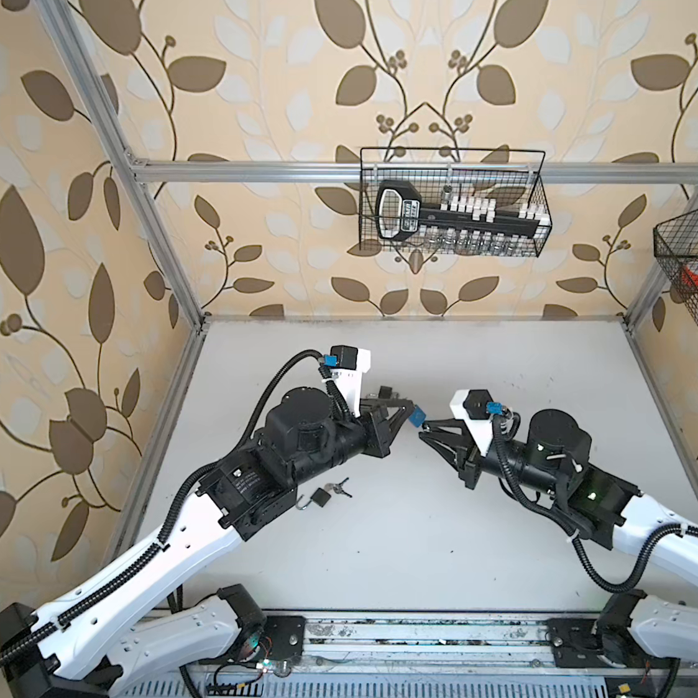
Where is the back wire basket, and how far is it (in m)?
(413, 202), 0.840 m
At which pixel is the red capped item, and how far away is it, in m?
(697, 273), 0.895 m
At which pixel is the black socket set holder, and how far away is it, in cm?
(401, 212), 85.8 cm
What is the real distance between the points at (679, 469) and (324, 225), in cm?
93.0
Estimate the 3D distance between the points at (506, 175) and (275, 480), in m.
0.754
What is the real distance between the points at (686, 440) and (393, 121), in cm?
94.6
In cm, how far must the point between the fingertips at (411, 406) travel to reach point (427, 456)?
8.4
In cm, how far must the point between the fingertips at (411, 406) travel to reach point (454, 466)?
10.7
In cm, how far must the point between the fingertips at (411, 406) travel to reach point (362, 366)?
10.8
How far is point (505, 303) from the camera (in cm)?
122.3
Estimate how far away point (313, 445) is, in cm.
50.4
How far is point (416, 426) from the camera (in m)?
0.667
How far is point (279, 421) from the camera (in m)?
0.475
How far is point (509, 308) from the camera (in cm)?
124.6
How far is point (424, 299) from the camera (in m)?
1.228
